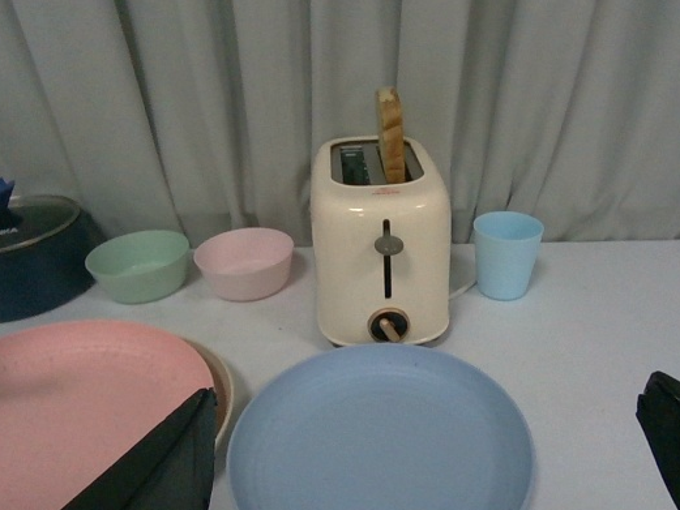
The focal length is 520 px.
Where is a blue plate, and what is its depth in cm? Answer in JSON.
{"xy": [377, 458], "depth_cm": 40.3}
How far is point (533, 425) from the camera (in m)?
0.43
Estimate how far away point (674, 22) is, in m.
0.55
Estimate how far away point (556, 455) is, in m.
0.41
